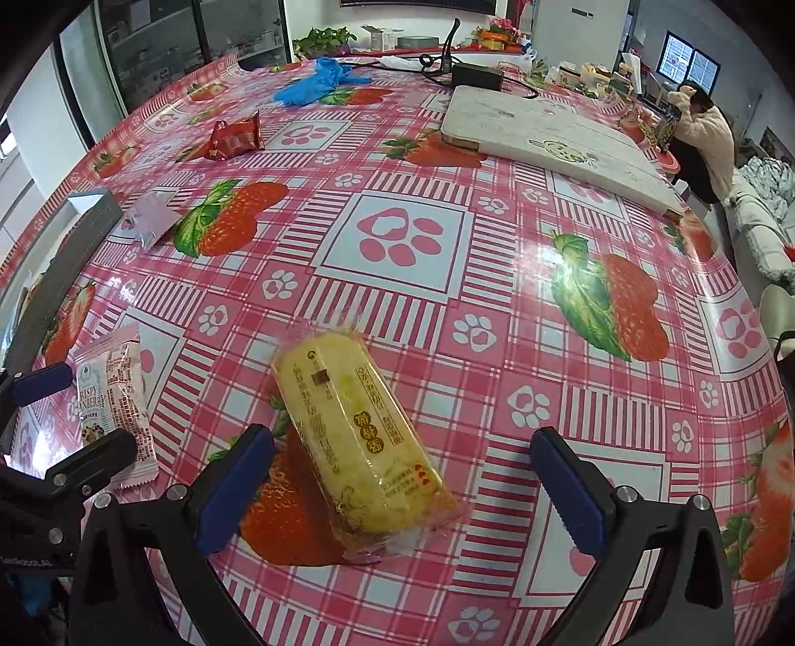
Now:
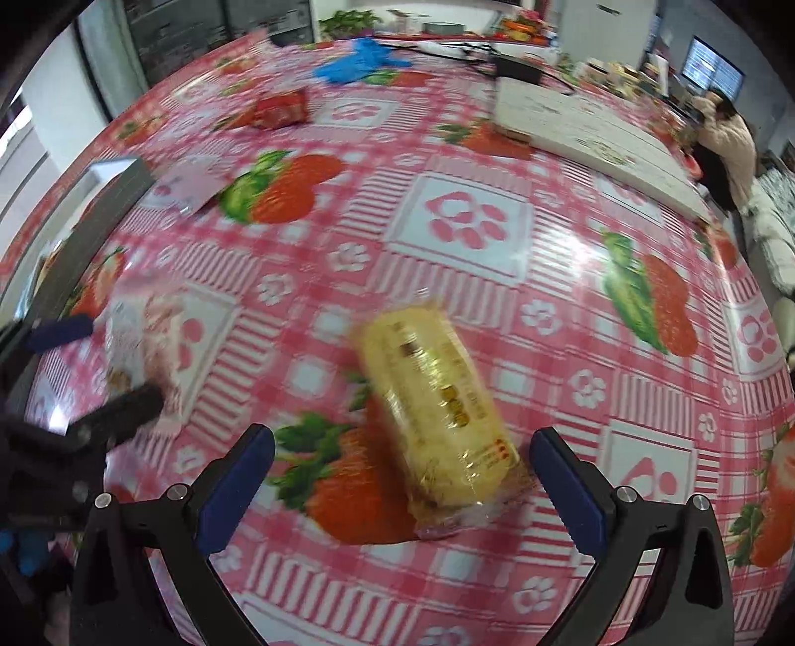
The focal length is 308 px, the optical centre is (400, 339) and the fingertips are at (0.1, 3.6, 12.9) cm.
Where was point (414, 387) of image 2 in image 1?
[327, 415]
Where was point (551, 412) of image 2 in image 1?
[484, 434]
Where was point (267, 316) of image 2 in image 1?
[206, 346]
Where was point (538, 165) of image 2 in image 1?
[486, 172]
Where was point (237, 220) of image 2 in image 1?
[187, 253]
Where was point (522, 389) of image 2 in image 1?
[449, 411]
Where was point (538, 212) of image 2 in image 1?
[480, 221]
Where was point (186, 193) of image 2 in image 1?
[146, 227]
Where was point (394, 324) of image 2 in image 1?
[309, 352]
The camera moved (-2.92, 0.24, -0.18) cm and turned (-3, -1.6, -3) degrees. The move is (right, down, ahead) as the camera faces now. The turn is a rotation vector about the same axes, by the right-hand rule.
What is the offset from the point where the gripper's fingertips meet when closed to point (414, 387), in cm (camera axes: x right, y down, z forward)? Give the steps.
Match in image 1: (327, 415)
Lens distortion: small
With the camera's turn undone = (327, 415) rotated by (3, 1.6, 3) degrees = (333, 394)
Parallax in x = 333 − 414 = -81 px
Pixels from centre = 333 − 400 = -67 px
Depth = (focal length × move right − pixels from centre × move ahead) / parallax = (308 × (-2.92) − (-67) × (-0.18)) / (-81) = (-899.36 − 12.06) / (-81) = -911.42 / (-81) = 11.3 cm
Right of the camera = (x − centre x) × depth / focal length = (414 − 400) × 11.3 / 308 = 0.5 cm
Down from the camera = (y − centre y) × depth / focal length = (387 − 339) × 11.3 / 308 = 1.8 cm
From the fingertips = (right, down, depth) − fingertips = (0.5, 1.8, 11.3) − (0.1, 3.6, 12.9) = (0.4, -1.8, -1.6) cm
Would the fingertips close on that exact spot? no
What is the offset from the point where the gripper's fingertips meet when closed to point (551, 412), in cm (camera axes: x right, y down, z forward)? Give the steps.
Match in image 1: (484, 434)
Lens distortion: too large to triangulate
Depth ≈ 11.5 cm
Right of the camera ≈ 6.3 cm
Down from the camera ≈ 3.0 cm
From the fingertips = (right, down, depth) − fingertips = (6.3, 3.0, 11.5) − (0.1, 3.6, 12.9) = (6.2, -0.6, -1.4) cm
Would the fingertips close on that exact spot? no
